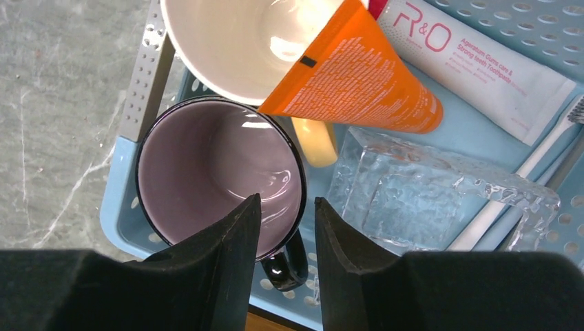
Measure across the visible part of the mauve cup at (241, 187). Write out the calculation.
Real size ~ 8.8 cm
Edge pixels: (140, 146), (302, 213)
Size in the image = sqrt((302 - 140)**2 + (213 - 146)**2) = 175 px
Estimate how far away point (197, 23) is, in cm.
12.4
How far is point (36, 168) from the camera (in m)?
0.25
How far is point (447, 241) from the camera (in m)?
0.24
